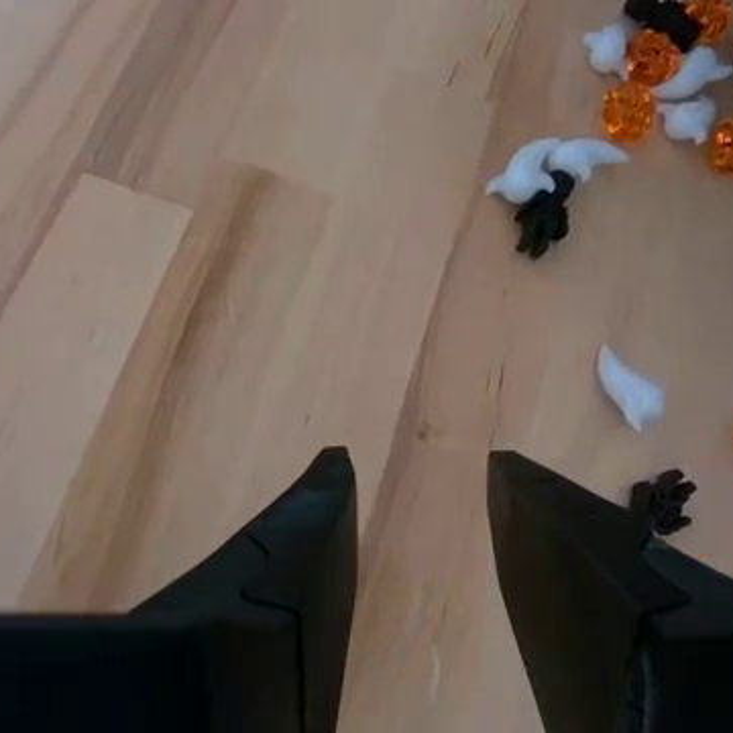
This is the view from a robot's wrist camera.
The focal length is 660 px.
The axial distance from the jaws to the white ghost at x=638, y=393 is 0.12 m.
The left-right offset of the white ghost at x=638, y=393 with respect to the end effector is 0.08 m to the right.
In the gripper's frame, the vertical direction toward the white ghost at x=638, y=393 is down.
